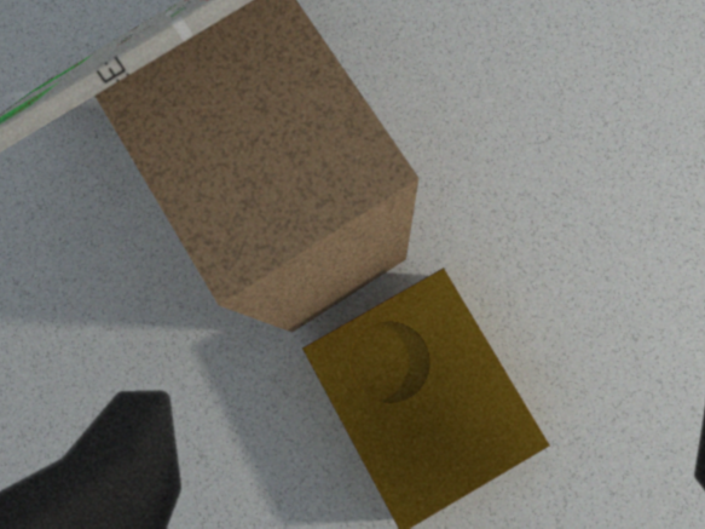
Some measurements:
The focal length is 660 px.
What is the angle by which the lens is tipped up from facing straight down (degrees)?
9

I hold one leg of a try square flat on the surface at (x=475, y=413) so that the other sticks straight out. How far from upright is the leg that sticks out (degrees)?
0

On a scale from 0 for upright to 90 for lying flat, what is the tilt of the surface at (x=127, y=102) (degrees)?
90

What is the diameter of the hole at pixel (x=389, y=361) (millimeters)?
35

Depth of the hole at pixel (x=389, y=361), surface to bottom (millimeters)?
5

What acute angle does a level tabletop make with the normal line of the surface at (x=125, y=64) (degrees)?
54

